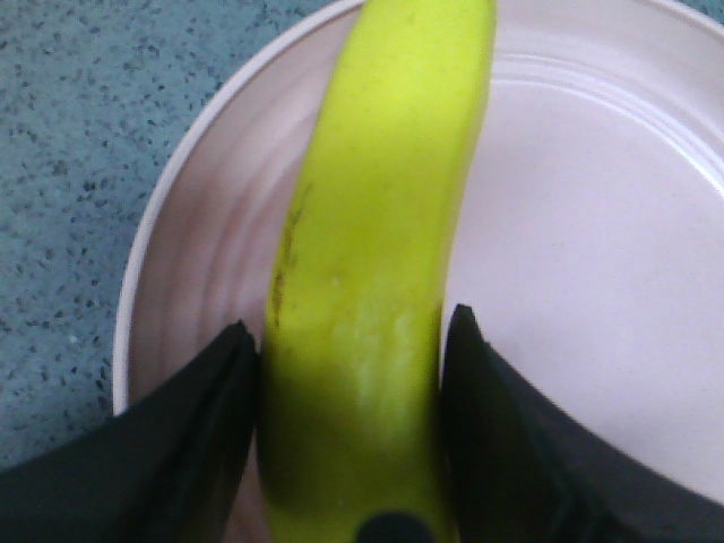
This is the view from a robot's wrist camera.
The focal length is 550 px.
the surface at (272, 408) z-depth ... 11.2 cm
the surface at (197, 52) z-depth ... 16.6 cm
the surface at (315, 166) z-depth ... 11.9 cm
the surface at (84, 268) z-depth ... 14.9 cm
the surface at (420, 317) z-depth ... 11.0 cm
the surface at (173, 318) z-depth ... 13.3 cm
